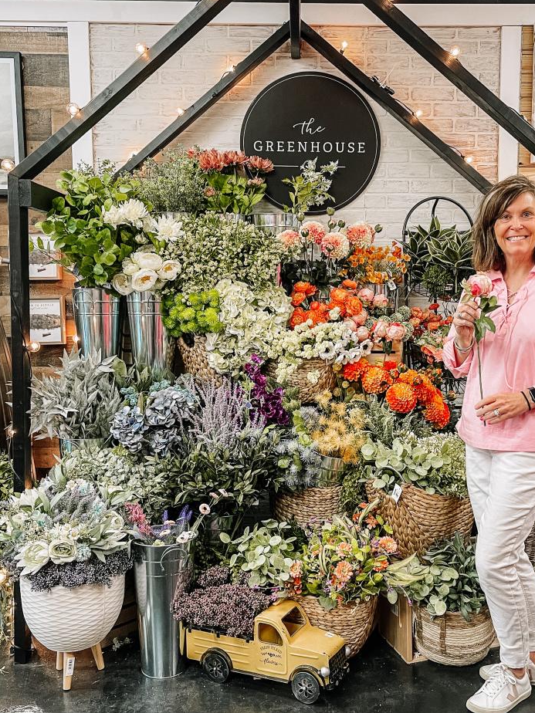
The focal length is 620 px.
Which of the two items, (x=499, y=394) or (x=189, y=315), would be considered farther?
(x=189, y=315)

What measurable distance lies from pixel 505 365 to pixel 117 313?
1809 millimetres

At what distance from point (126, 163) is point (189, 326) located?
131 cm

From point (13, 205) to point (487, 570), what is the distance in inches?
95.0

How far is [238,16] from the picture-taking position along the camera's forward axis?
11.9 ft

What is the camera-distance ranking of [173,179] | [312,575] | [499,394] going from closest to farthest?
[499,394]
[312,575]
[173,179]

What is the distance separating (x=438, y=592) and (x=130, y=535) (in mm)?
1266

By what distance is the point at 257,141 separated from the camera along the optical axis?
369cm

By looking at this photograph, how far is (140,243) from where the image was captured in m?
3.00

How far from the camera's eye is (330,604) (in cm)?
250

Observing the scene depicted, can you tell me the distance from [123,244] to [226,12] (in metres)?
1.70

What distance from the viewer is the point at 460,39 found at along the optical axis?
11.8 feet

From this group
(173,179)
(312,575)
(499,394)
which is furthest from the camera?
(173,179)

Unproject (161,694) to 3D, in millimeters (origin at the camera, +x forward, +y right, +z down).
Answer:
(2475, -406, 1308)

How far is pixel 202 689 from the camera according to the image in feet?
8.20

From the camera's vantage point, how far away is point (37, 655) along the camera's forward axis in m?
2.83

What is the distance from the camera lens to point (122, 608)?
9.22 feet

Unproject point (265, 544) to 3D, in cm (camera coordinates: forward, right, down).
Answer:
(271, -1, 81)

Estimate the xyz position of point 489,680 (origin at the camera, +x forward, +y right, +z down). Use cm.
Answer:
(233, 84, 122)

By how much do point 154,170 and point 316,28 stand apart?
1342 mm

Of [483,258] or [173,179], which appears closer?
[483,258]

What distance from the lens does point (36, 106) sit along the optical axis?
12.2 ft
